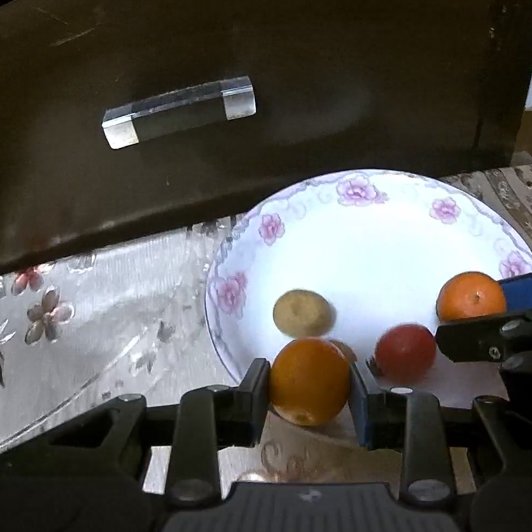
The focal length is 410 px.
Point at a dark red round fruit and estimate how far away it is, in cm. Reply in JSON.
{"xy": [406, 348], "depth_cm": 17.6}
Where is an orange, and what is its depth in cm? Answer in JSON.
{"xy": [310, 380], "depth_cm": 12.8}
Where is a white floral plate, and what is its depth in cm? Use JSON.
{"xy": [376, 241], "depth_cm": 25.0}
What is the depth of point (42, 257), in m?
0.255
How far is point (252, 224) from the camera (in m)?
0.237
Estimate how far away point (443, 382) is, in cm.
18.7
